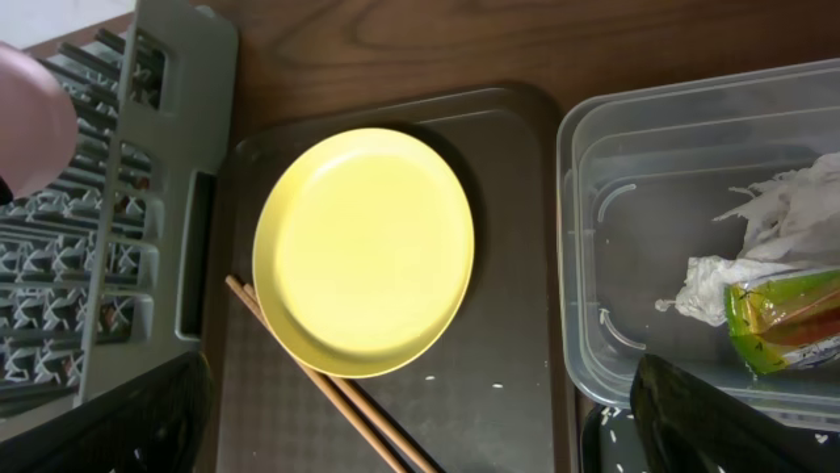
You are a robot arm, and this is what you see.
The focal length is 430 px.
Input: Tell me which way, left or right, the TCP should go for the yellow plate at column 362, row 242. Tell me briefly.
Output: I'd say left.
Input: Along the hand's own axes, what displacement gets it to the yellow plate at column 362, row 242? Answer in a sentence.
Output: Move 1.7 inches to the left, 2.9 inches down and 9.0 inches forward.
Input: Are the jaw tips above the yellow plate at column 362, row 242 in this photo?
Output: No.
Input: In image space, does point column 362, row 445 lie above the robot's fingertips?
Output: No.
